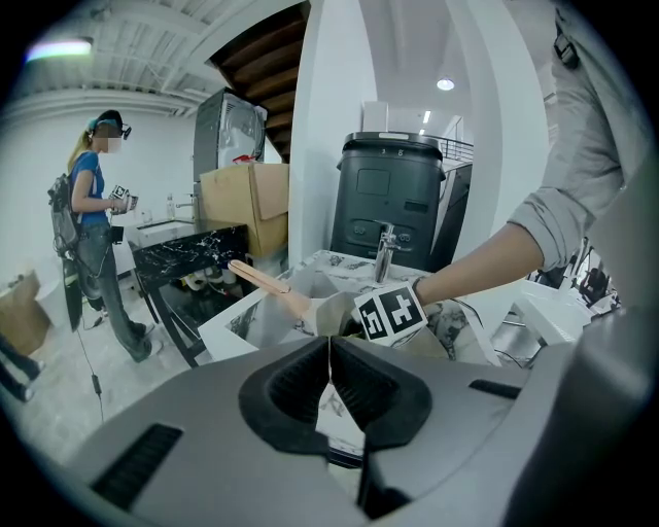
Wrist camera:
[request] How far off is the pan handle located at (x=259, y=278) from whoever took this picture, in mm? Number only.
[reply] 295
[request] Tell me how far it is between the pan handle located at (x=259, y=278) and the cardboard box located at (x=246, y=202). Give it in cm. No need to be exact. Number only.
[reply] 56
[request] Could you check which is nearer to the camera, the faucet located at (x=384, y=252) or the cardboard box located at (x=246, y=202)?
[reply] faucet
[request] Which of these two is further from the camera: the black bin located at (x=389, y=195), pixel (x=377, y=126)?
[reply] pixel (x=377, y=126)
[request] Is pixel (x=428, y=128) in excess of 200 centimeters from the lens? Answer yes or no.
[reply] Yes
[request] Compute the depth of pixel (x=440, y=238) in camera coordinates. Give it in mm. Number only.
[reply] 1009
